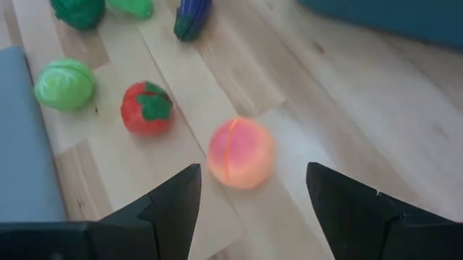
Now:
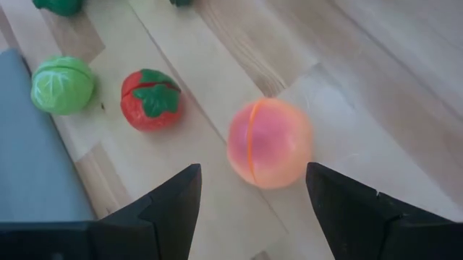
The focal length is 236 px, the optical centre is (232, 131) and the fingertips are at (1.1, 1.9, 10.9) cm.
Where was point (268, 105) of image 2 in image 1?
[245, 122]
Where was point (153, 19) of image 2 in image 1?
[158, 48]
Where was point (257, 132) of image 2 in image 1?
[235, 140]
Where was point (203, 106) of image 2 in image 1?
[189, 120]
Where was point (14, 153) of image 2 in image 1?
out of view
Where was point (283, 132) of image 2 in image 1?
[255, 142]
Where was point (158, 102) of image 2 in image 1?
[154, 109]
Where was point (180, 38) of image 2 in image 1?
[179, 66]
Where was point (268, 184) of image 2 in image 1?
[237, 185]
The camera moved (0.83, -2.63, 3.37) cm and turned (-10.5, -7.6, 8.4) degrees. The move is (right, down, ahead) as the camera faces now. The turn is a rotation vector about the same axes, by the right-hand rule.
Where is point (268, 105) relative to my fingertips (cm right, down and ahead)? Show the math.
Match in image 1: (245, 122)
Lens distortion: small
Without the rotation = (245, 122) rotated by (10.5, 7.6, -8.4) degrees = (273, 73)
Shift in y = 73 - 105 = -32 px
Pixels from centre = 73 - 131 = -58 px
Depth = (focal length * move down - pixels from centre * move ahead) / shift = (236 * (-2.63) - (-58) * 3.37) / (-32) = (-620.68 - (-195.46)) / (-32) = -425.22 / (-32) = 13.3 cm
Right of the camera = (x - centre x) * depth / focal length = (268 - 232) * 13.3 / 236 = 2.0 cm
Down from the camera = (y - centre y) * depth / focal length = (105 - 131) * 13.3 / 236 = -1.5 cm
From the fingertips = (right, down, depth) - fingertips = (2.0, -1.5, 13.3) - (1.1, 1.9, 10.9) = (0.9, -3.4, 2.4) cm
Between the fingers? no
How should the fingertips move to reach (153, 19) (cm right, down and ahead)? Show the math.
Match in image 1: (158, 48)
Lens distortion: small
Without the rotation = (158, 48) rotated by (10.5, 7.6, -8.4) degrees = (172, 10)
Shift in x = 172 - 153 = 19 px
Pixels from centre = 172 - 232 = -60 px
Depth = (focal length * move right - pixels from centre * move ahead) / shift = (236 * 0.83 - (-60) * 3.37) / 19 = (195.88 - (-202.2)) / 19 = 398.08 / 19 = 21.0 cm
Right of the camera = (x - centre x) * depth / focal length = (153 - 232) * 21.0 / 236 = -7.0 cm
Down from the camera = (y - centre y) * depth / focal length = (19 - 131) * 21.0 / 236 = -10.0 cm
From the fingertips = (right, down, depth) - fingertips = (-7.0, -10.0, 21.0) - (1.1, 1.9, 10.9) = (-8.1, -11.9, 10.1) cm
Between the fingers? no
